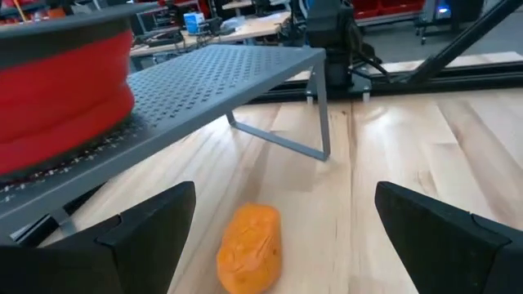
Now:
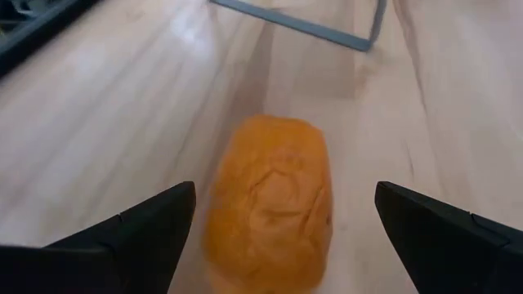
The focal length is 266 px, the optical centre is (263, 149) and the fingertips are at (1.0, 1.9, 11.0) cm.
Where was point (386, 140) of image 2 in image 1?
[324, 217]
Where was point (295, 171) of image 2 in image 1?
[259, 229]
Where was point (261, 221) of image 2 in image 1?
[240, 251]
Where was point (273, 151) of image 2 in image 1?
[251, 220]
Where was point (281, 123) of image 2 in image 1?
[258, 207]
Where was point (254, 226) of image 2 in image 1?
[237, 253]
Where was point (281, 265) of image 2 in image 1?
[249, 270]
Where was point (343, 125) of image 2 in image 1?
[302, 207]
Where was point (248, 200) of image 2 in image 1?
[236, 242]
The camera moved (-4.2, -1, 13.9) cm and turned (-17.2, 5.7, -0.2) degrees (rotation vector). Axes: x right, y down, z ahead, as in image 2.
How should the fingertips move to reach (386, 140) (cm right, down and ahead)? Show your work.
Same point in image 1: (324, 217)
Lens distortion: small
Corrected for the turn = (324, 217) rotated by (17.2, -5.7, 0.2) degrees = (295, 135)
Parallax in x = 295 - 386 = -91 px
Pixels from centre = 295 - 263 = 32 px
Depth = (focal length * move right - pixels from centre * move ahead) / parallax = (266 * (-4.2) - 32 * 13.9) / (-91) = (-1117.2 - 444.8) / (-91) = -1562 / (-91) = 17.2 cm
Right of the camera = (x - centre x) * depth / focal length = (386 - 263) * 17.2 / 266 = 8.0 cm
Down from the camera = (y - centre y) * depth / focal length = (140 - 149) * 17.2 / 266 = -0.6 cm
Offset = (right, down, depth) - fingertips = (8.0, -0.6, 17.2) - (1.0, 1.9, 11.0) = (7.0, -2.5, 6.2) cm
Would the fingertips close on that exact spot? no
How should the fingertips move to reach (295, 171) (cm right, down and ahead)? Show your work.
Same point in image 1: (259, 229)
Lens distortion: small
Corrected for the turn = (259, 229) rotated by (17.2, -5.7, 0.2) degrees = (233, 147)
Parallax in x = 233 - 295 = -62 px
Pixels from centre = 233 - 263 = -30 px
Depth = (focal length * move right - pixels from centre * move ahead) / parallax = (266 * (-4.2) - (-30) * 13.9) / (-62) = (-1117.2 - (-417)) / (-62) = -700.2 / (-62) = 11.3 cm
Right of the camera = (x - centre x) * depth / focal length = (295 - 263) * 11.3 / 266 = 1.4 cm
Down from the camera = (y - centre y) * depth / focal length = (171 - 149) * 11.3 / 266 = 0.9 cm
Offset = (right, down, depth) - fingertips = (1.4, 0.9, 11.3) - (1.0, 1.9, 11.0) = (0.4, -1.0, 0.3) cm
Would the fingertips close on that exact spot? maybe
